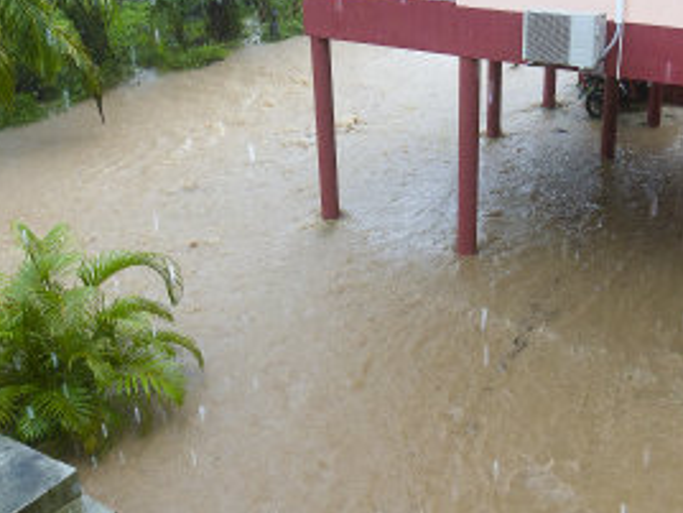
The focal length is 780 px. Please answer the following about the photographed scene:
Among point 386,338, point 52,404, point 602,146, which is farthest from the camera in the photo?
point 602,146

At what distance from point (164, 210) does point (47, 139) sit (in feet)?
13.1

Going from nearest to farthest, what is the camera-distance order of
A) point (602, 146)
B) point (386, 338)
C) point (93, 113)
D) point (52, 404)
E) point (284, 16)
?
point (52, 404) → point (386, 338) → point (602, 146) → point (93, 113) → point (284, 16)

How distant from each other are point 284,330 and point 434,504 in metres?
2.72

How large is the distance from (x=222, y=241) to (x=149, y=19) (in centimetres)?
1099

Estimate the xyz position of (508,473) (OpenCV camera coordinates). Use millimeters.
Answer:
(1233, 1570, 5731)

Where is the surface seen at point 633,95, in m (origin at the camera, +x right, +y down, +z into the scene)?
(5.20, -2.86, 13.26)

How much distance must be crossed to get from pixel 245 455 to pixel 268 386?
34.2 inches

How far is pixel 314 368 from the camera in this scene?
717 cm

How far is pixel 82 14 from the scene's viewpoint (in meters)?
15.1

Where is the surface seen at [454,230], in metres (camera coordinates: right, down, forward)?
(1.40, -0.32, 9.44)

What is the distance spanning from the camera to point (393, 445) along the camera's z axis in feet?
20.2

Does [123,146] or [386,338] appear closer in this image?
[386,338]

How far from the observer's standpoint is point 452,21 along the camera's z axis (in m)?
7.42

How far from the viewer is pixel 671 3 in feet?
19.7

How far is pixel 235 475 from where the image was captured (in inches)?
237

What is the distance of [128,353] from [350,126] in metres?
7.96

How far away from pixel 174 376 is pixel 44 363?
3.21ft

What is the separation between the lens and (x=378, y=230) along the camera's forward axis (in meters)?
9.62

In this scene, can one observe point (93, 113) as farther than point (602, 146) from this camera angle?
Yes

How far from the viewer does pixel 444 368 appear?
22.8 ft

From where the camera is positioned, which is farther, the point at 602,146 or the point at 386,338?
the point at 602,146

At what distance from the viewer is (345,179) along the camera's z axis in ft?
37.2
